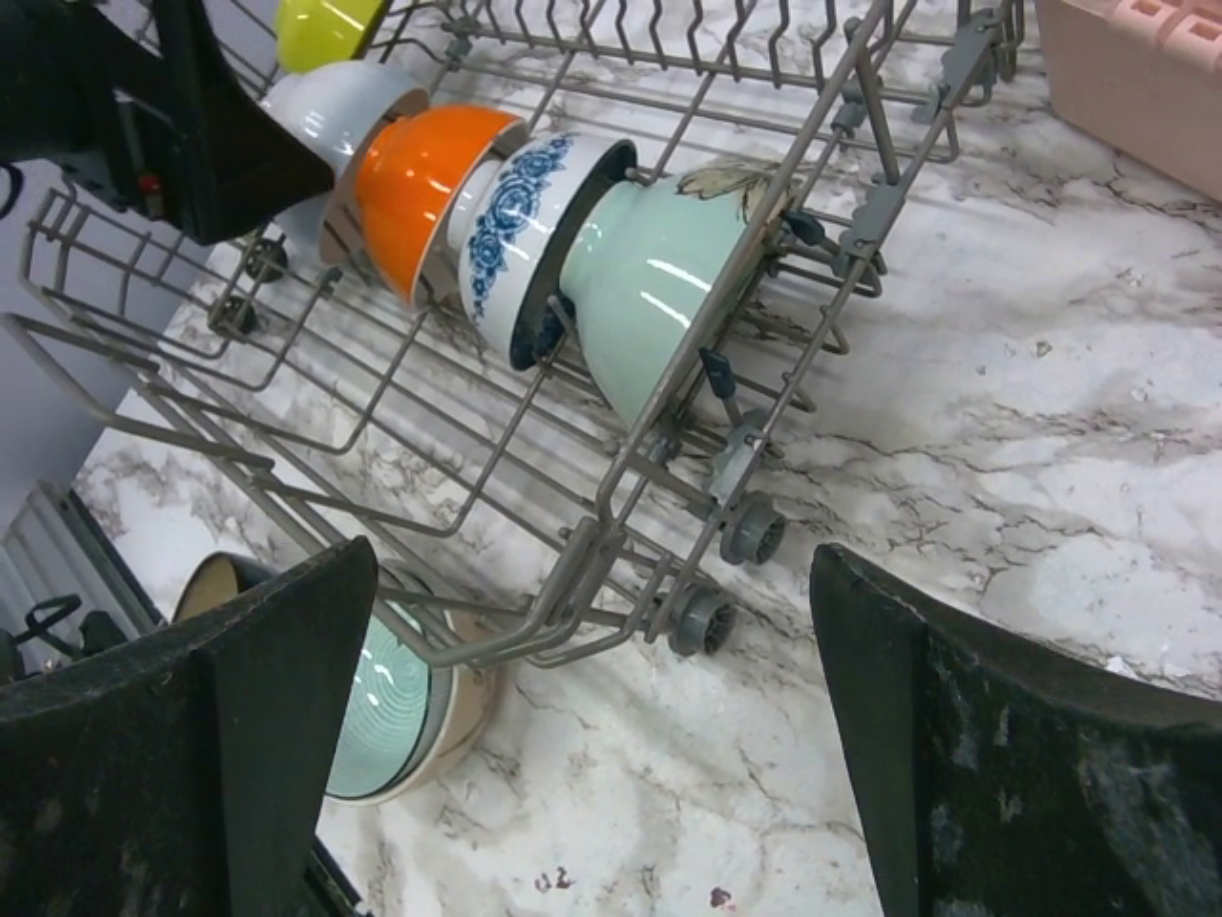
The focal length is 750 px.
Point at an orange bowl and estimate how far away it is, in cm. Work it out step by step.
Location: (422, 157)
Endpoints: (368, 252), (475, 105)
Span in the image = sqrt((475 - 368)**2 + (252 - 105)**2) = 182 px
Actual span ~ 9.1 cm
Depth = focal length * actual span / span in the image = 750 * 9.1 / 182 = 37.5 cm
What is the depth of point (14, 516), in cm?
69.8
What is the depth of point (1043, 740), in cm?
6.7
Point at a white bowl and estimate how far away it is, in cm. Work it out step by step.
Location: (520, 211)
Endpoints: (481, 331), (566, 133)
Span in the image = sqrt((566 - 481)**2 + (331 - 133)**2) = 215 px
Actual span ~ 9.3 cm
Depth = focal length * actual span / span in the image = 750 * 9.3 / 215 = 32.4 cm
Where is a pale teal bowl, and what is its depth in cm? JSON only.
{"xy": [652, 249], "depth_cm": 26.7}
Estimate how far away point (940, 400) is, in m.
0.338
